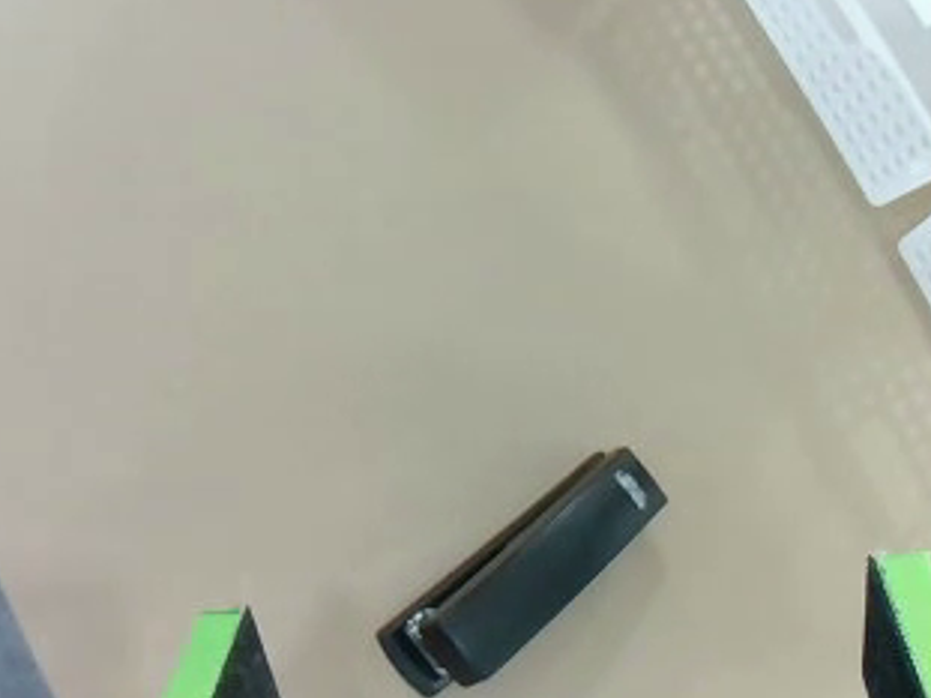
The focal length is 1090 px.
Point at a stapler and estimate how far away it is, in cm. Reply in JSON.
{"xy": [522, 570], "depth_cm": 37.8}
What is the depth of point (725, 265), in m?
0.493
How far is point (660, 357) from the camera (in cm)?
47.1
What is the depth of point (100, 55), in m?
0.444
